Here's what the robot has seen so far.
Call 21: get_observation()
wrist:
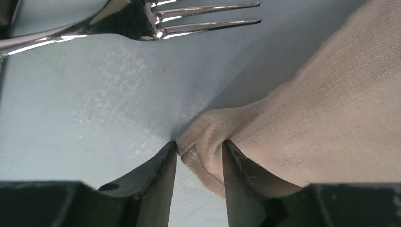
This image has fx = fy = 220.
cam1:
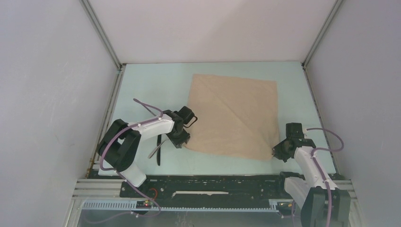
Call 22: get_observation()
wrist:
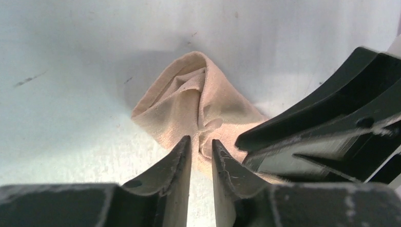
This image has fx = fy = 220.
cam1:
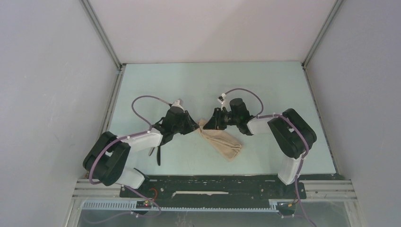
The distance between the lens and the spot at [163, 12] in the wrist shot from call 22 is 17 cm.
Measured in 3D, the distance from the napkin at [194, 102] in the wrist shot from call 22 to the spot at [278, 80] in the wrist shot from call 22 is 15 cm.
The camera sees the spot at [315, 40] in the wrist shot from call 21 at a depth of 11 cm.
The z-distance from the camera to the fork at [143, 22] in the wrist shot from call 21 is 10 cm.
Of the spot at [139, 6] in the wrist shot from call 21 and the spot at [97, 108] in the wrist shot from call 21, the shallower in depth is the spot at [139, 6] in the wrist shot from call 21.
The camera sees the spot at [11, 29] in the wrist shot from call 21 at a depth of 10 cm.
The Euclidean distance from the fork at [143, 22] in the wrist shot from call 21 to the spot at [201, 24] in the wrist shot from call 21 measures 3 cm.
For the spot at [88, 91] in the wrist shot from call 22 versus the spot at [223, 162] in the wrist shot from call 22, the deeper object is the spot at [88, 91] in the wrist shot from call 22.
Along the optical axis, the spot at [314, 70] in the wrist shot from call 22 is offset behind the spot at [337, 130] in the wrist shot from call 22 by 19 cm.
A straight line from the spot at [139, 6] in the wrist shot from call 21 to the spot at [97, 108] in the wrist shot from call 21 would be 6 cm long.
